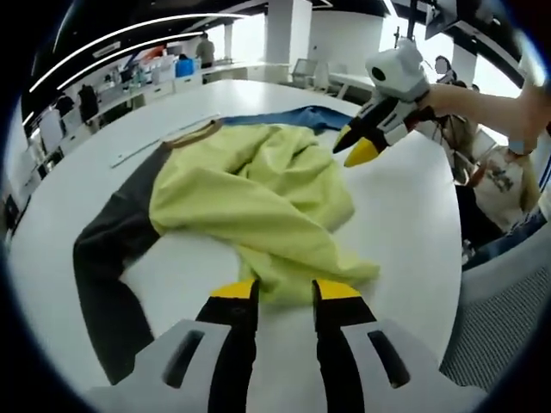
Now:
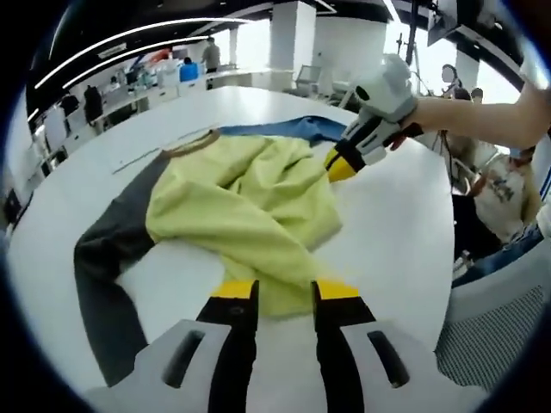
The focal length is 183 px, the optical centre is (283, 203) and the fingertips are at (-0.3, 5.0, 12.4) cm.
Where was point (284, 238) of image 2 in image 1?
[303, 222]
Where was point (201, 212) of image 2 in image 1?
[210, 199]
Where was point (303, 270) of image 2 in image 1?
[325, 253]
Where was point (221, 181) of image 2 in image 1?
[229, 168]
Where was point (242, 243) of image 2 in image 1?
[256, 229]
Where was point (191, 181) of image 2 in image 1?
[199, 168]
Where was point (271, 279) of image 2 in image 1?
[290, 264]
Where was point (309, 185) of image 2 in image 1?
[320, 171]
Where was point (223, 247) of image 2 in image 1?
[235, 235]
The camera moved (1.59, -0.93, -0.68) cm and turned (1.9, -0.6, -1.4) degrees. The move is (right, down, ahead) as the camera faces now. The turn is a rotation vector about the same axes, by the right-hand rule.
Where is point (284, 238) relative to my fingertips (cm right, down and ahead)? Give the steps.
Match in image 1: (303, 222)
Lens distortion: small
Corrected for the turn = (303, 222) rotated by (-1.9, 0.6, 1.4) degrees = (304, 229)
Shift in x = 304 - 284 = 20 px
Pixels from centre = 304 - 283 = 21 px
Depth = (focal length * move right - pixels from centre * move ahead) / shift = (183 * 1.59 - 21 * (-0.68)) / 20 = (290.97 - (-14.28)) / 20 = 305.25 / 20 = 15.3 cm
Right of the camera = (x - centre x) * depth / focal length = (284 - 283) * 15.3 / 183 = 0.1 cm
Down from the camera = (y - centre y) * depth / focal length = (238 - 203) * 15.3 / 183 = 2.9 cm
Offset = (right, down, depth) - fingertips = (0.1, 2.9, 15.3) - (-0.3, 5.0, 12.4) = (0.4, -2.1, 2.9) cm
If I closed now, would that point be between the fingertips? no
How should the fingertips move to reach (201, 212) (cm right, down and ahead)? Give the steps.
Match in image 1: (210, 199)
Lens distortion: too large to triangulate
Depth: about 18.1 cm
Right of the camera: about -8.7 cm
Down from the camera: about 0.9 cm
Offset = (right, down, depth) - fingertips = (-8.7, 0.9, 18.1) - (-0.3, 5.0, 12.4) = (-8.4, -4.1, 5.7) cm
If I closed now, would that point be between the fingertips? no
